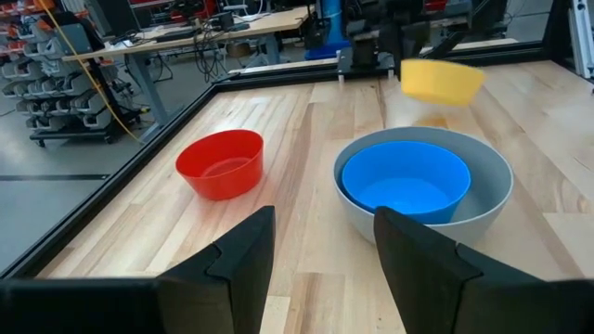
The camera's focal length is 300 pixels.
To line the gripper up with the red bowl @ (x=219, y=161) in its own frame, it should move 13.0 centimeters left and 8.6 centimeters down.
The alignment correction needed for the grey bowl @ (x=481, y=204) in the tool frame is 16.5 centimeters right and 7.5 centimeters down.
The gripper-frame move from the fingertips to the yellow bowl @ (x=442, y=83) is 18.7 centimeters right, 2.7 centimeters up and 33.5 centimeters forward.
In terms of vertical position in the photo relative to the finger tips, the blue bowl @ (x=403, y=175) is further up.
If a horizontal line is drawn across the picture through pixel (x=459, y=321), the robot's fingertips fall above it.
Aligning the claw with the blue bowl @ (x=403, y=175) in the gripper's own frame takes 11.0 centimeters right and 7.0 centimeters down.
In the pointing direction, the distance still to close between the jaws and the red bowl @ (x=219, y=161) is 32.7 centimeters.
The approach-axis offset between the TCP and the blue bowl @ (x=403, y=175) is 23.0 centimeters.
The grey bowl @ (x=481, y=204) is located 24.4 centimeters from the end effector's fingertips.
